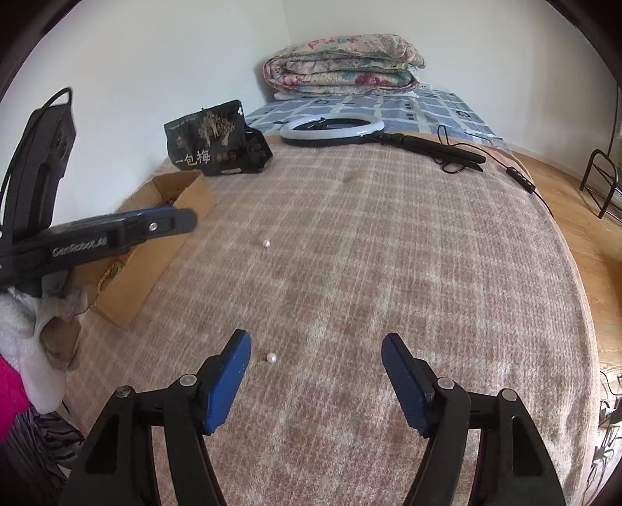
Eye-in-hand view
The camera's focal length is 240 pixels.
(1) Determine the additional camera distance of pixel (252, 300) over pixel (374, 408). (Unit: millimeters) Return JSON.
Solution: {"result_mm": 79}
(2) How far is pixel (150, 311) from me, looking through this camera (millimeters)? Return JSON.
Solution: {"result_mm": 247}
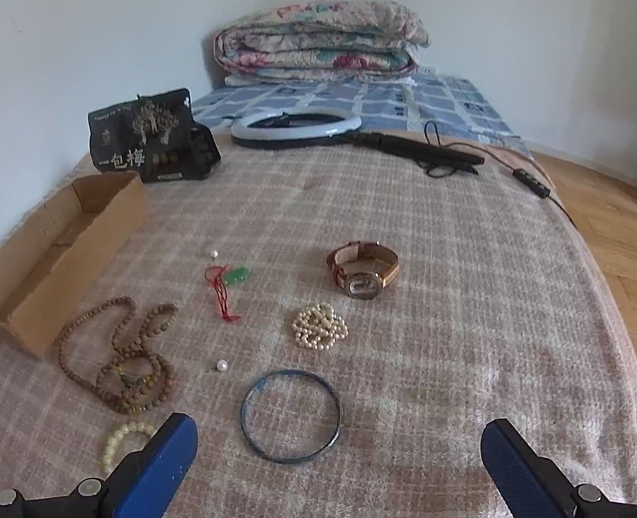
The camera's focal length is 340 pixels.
(3) Determine the additional camera distance of pixel (342, 129) over pixel (162, 366). (Unit: millimeters) Return JSON.
Solution: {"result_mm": 330}
(4) How far is pixel (573, 74) from me, looking through this camera (millimeters)? Return JSON.
Solution: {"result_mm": 1179}
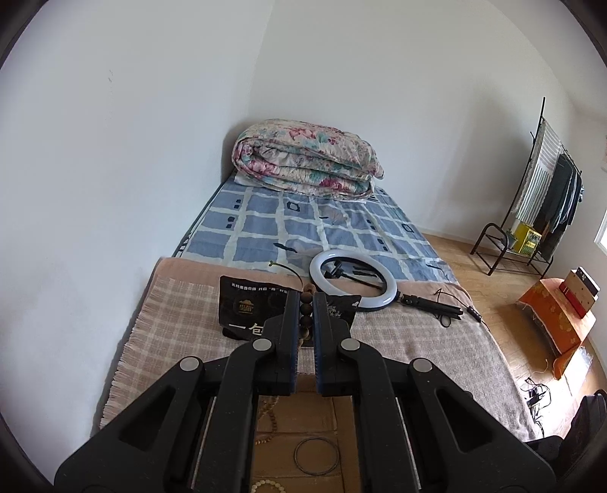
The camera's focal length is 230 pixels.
(5) How far is pixel (169, 316) from me, looking through this camera (millimeters)? Return JSON.
Solution: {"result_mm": 403}
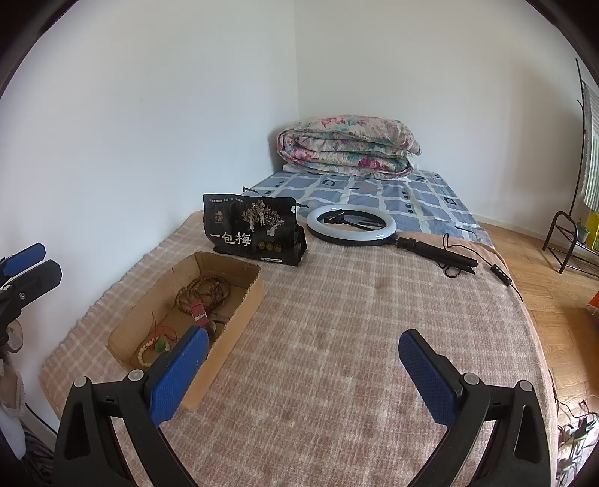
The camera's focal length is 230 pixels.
(6) How far is pixel (407, 417) from me, looking through this camera (millimeters)? Return JSON.
Solution: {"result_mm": 220}
